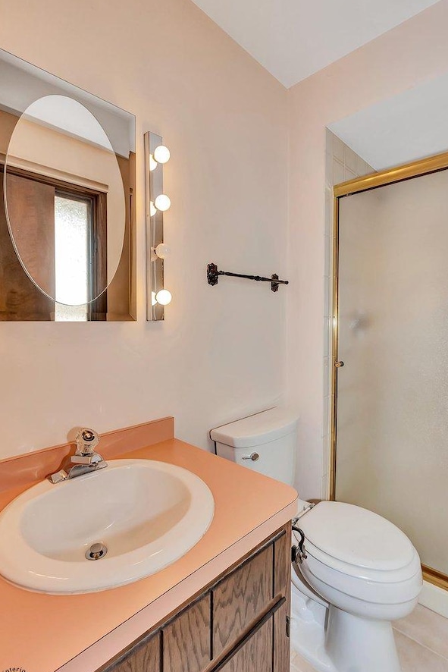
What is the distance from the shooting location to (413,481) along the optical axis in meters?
1.69

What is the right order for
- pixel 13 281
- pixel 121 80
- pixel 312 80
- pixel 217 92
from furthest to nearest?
pixel 312 80 → pixel 217 92 → pixel 121 80 → pixel 13 281

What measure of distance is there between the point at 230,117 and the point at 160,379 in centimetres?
111

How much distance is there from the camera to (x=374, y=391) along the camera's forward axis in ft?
5.93

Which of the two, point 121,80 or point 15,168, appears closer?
point 15,168

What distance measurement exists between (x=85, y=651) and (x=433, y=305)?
1725 millimetres

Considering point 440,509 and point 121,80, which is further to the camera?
point 440,509

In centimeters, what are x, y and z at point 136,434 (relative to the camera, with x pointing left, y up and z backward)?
(28, -31, -109)

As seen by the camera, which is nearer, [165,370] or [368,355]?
[165,370]

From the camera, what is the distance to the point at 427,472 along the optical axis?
5.38ft

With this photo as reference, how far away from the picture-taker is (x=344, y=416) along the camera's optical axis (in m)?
1.80

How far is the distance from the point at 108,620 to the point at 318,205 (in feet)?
5.53

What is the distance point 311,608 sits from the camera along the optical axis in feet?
4.52

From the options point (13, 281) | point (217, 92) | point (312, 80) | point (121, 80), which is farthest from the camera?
point (312, 80)

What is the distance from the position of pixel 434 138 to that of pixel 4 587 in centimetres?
230

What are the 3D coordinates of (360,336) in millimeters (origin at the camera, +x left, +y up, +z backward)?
(-725, -3, -1805)

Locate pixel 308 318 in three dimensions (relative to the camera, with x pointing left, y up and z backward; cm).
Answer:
(-43, 8, -171)

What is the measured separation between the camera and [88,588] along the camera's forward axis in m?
0.53

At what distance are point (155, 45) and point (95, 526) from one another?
1.46 meters

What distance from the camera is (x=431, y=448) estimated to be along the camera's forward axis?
5.30ft

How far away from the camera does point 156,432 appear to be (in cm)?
114

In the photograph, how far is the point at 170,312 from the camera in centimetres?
121

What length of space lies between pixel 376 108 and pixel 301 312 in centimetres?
94
